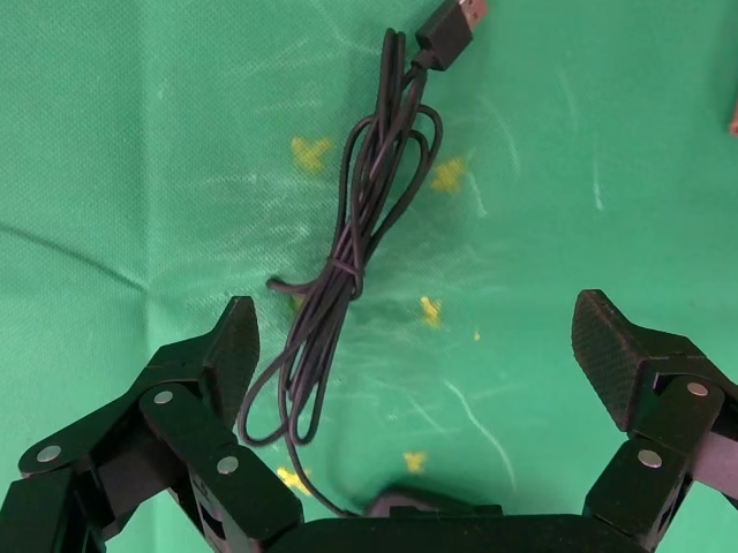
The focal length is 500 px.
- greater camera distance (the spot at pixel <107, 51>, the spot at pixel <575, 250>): spot at pixel <575, 250>
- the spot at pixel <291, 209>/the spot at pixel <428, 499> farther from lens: spot at pixel <428, 499>
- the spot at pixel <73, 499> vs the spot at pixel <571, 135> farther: spot at pixel <571, 135>
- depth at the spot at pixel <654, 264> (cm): 23.1
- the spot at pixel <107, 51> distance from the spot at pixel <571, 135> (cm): 17.0
